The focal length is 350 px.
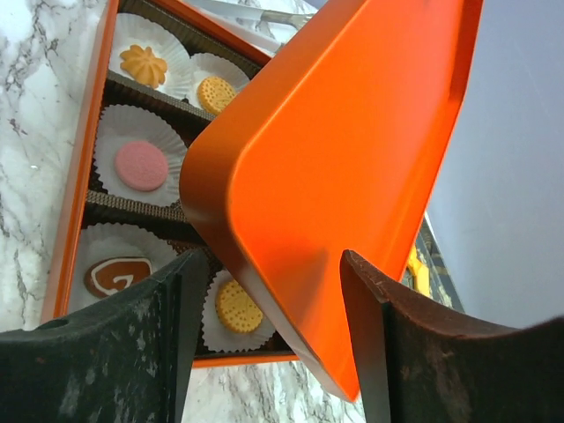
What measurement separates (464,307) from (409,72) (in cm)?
54.2

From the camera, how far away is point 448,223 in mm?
655

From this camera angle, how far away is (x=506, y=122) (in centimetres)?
58.8

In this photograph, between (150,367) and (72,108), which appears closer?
(150,367)

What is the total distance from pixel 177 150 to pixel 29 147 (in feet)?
0.359

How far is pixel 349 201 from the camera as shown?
18.0 centimetres

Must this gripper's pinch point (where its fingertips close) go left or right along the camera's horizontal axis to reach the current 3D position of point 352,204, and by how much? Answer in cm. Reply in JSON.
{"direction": "right", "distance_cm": 4.2}

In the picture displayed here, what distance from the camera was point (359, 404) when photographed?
0.381m

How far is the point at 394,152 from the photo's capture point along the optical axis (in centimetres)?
23.2

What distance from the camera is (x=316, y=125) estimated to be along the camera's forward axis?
0.136 metres

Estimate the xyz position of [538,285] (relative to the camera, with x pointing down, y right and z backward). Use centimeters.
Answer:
(11.5, 40.8, -54.7)

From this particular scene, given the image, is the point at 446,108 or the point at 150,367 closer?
the point at 150,367

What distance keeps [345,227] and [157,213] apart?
0.468 ft

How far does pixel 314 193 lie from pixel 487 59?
2.109 feet

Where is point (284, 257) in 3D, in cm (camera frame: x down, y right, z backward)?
(1.6, 0.0, -13.0)

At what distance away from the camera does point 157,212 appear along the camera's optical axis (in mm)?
251

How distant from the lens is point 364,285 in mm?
106

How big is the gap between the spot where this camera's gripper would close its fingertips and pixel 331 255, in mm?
35

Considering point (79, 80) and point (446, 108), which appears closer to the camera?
point (79, 80)

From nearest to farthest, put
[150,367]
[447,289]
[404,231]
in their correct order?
1. [150,367]
2. [404,231]
3. [447,289]

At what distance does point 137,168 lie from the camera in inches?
11.36

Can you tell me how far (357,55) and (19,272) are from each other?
0.794 ft

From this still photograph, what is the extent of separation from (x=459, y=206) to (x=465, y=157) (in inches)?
3.62

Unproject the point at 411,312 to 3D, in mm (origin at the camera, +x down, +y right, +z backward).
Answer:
(23, 30, -81)

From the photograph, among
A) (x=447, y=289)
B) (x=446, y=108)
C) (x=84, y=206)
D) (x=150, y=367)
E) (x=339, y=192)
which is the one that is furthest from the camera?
(x=447, y=289)

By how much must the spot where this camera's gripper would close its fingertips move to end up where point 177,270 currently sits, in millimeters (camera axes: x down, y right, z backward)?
(0, -32, 28)

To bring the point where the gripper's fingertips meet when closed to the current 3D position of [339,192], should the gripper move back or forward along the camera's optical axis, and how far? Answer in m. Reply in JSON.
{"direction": "forward", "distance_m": 0.019}
